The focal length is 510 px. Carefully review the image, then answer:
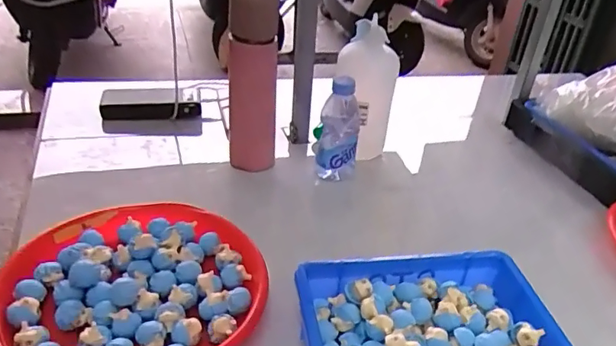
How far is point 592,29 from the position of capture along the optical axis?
2135mm

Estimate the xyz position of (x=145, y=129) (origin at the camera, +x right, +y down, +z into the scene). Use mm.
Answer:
(-259, -69, 853)

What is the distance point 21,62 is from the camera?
2.36m

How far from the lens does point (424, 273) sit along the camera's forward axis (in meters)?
0.55

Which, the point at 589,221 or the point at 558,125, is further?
the point at 558,125

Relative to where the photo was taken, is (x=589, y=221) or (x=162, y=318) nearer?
(x=162, y=318)

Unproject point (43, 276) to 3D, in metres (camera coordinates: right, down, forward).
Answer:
(-0.261, 0.104, 0.530)

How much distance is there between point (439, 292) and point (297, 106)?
39.7 cm

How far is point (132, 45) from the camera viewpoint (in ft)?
9.01

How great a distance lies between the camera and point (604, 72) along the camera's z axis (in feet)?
2.81

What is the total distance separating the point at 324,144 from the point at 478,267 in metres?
0.28

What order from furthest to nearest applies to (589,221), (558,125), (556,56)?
(556,56)
(558,125)
(589,221)

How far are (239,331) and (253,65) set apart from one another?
0.38 m

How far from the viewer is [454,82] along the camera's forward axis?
1181mm

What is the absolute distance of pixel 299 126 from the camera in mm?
813

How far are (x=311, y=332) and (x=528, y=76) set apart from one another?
2.237 feet

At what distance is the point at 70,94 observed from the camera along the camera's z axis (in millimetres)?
949

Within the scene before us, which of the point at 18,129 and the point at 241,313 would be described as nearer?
the point at 241,313

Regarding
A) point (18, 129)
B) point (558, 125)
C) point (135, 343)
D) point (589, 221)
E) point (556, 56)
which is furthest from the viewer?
point (556, 56)

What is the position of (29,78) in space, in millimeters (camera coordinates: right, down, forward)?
(-1185, -403, 2329)

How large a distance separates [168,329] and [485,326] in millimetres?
311

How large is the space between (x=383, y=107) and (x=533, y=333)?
0.40m

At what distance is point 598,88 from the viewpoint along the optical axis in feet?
2.67
